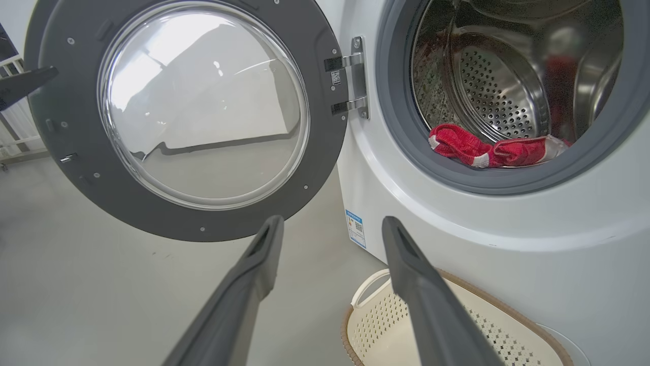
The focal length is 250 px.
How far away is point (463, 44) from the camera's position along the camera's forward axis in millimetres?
588

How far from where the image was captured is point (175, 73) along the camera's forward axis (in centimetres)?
34.1

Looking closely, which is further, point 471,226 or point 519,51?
point 519,51

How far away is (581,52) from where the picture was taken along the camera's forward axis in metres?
0.45

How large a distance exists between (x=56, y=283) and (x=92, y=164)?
2.559ft

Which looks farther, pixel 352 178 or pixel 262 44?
pixel 352 178

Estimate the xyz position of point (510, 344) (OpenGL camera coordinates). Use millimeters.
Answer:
(287, -252, -367)

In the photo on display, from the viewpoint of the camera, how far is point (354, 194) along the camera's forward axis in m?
0.61

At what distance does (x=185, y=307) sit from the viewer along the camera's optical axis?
24.58 inches

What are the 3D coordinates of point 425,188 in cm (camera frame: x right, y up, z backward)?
(18.0, -1.2, -44.1)

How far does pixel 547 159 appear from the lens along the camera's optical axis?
354 millimetres

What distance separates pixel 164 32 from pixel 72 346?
0.76 meters

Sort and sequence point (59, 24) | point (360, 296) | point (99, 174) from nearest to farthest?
point (59, 24) < point (99, 174) < point (360, 296)

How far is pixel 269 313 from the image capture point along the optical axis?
0.57 metres

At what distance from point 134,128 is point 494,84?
744 mm

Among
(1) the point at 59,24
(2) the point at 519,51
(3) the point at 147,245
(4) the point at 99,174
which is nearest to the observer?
(1) the point at 59,24

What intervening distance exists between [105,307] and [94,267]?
23.0cm

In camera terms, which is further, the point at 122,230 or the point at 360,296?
the point at 122,230

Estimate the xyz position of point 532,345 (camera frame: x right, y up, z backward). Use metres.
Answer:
(0.298, -0.235, -0.338)

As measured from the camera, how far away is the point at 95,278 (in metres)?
0.75

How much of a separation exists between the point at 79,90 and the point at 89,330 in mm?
643

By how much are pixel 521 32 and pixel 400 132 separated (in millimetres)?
373

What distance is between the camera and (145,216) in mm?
371
